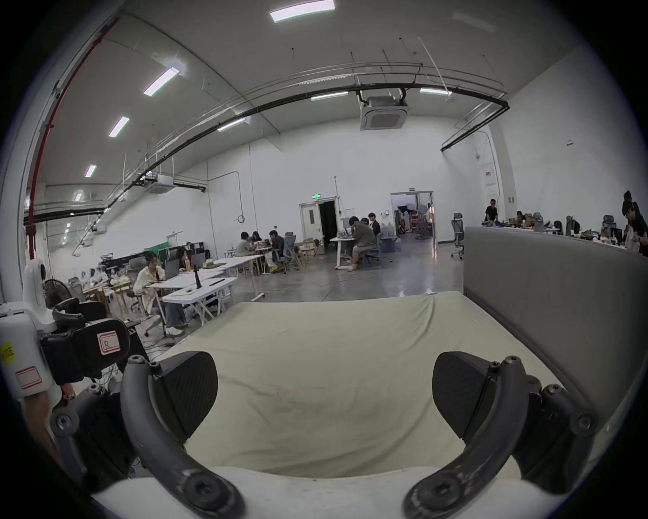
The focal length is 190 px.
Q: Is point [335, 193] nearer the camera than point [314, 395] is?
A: no
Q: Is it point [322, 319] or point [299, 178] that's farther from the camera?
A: point [299, 178]
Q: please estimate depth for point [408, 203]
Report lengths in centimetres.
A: 677 centimeters
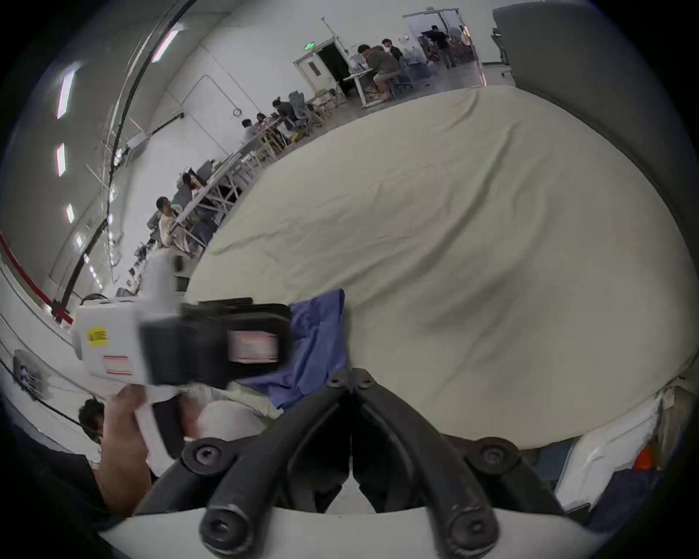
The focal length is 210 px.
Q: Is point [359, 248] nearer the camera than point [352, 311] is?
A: no
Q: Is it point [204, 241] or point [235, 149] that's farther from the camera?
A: point [235, 149]
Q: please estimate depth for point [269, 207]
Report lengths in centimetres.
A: 81 centimeters
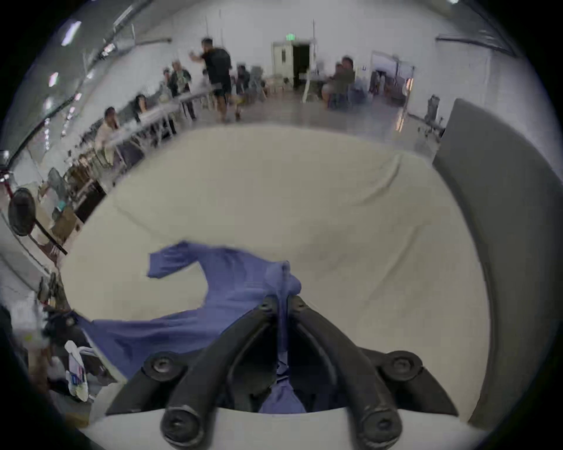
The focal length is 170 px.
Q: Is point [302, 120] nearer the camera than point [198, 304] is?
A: no
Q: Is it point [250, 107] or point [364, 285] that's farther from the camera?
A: point [250, 107]
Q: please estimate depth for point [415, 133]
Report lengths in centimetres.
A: 273 centimeters
